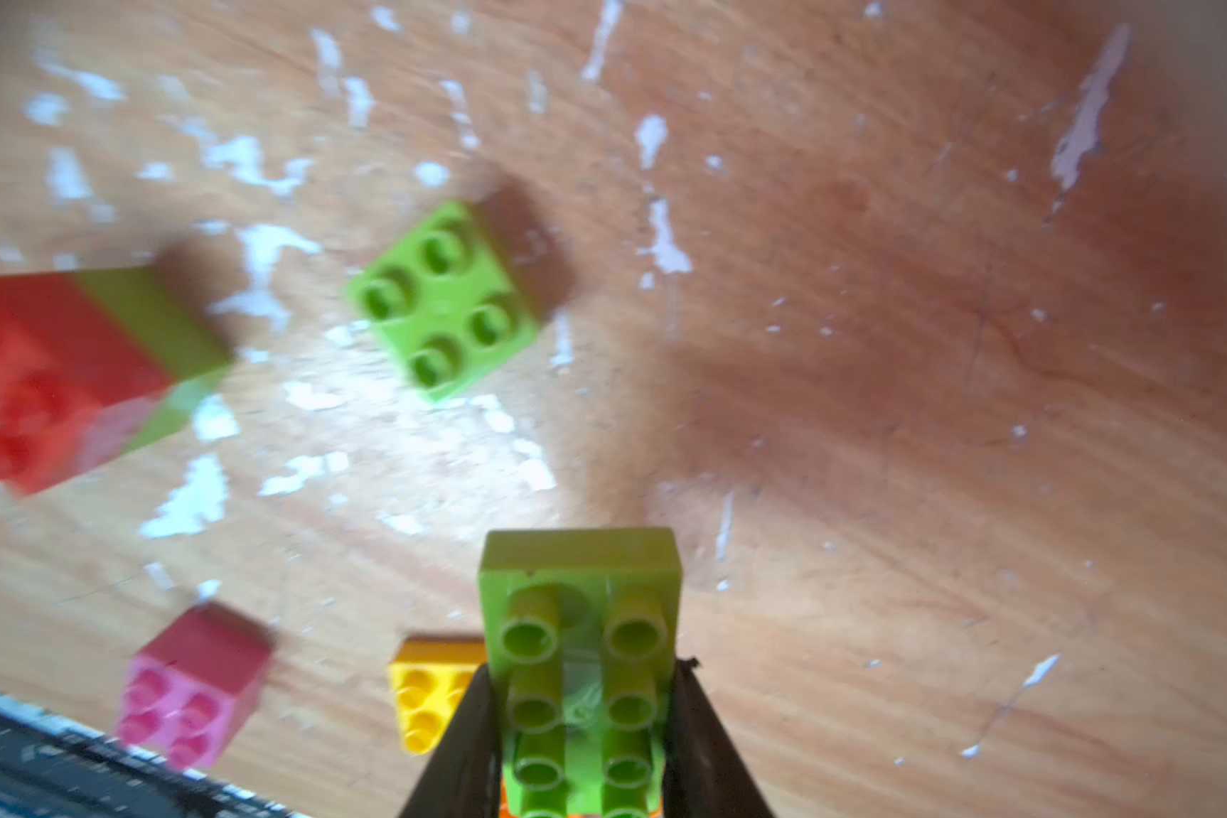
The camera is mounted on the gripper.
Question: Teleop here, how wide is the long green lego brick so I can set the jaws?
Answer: 1.2 in

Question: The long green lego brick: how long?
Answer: 2.2 in

